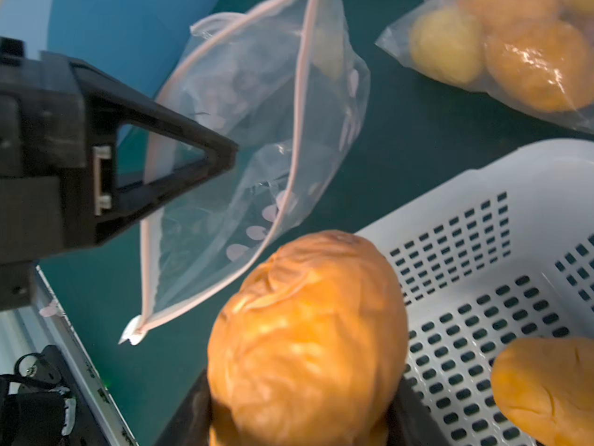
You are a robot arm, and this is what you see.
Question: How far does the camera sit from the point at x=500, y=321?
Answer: Around 9.8 in.

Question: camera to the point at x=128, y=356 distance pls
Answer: Around 15.3 in.

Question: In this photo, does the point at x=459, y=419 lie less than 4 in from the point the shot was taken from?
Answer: No.

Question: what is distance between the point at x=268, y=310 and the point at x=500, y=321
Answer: Around 9.5 in.

